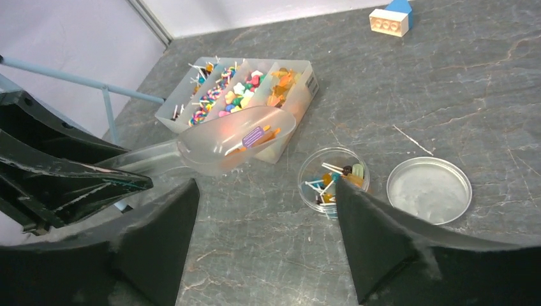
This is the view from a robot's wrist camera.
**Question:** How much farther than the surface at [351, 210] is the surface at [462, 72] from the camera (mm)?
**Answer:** Approximately 263 millimeters.

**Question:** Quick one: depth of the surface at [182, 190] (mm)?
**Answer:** Approximately 123 millimeters.

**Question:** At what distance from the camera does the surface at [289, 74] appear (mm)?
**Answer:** Approximately 473 millimeters.

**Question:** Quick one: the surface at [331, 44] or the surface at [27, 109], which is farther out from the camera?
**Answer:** The surface at [331, 44].

